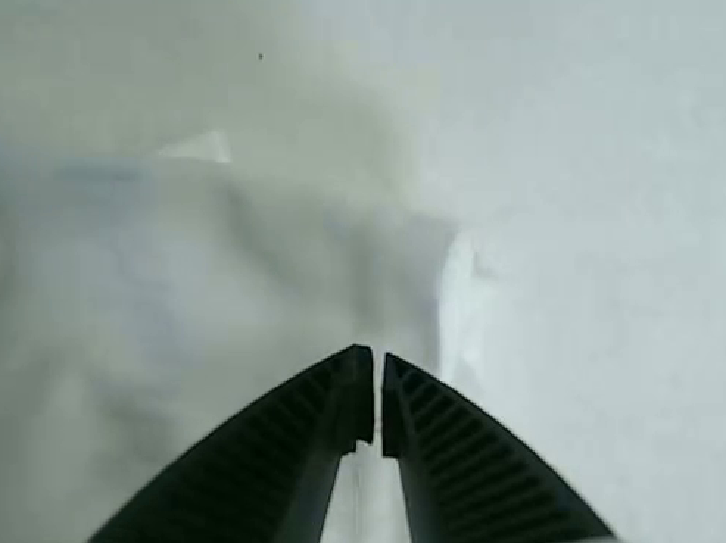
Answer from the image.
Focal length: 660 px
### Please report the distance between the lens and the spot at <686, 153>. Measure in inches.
Somewhere near 5.9in.

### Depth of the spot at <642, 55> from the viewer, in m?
Maybe 0.145m.

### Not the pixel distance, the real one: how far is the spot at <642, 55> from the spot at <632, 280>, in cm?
Best guess: 5.4cm.

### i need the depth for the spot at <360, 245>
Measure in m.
0.165m from the camera.

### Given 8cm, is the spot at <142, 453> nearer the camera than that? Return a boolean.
false

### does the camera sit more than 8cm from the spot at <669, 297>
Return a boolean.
true

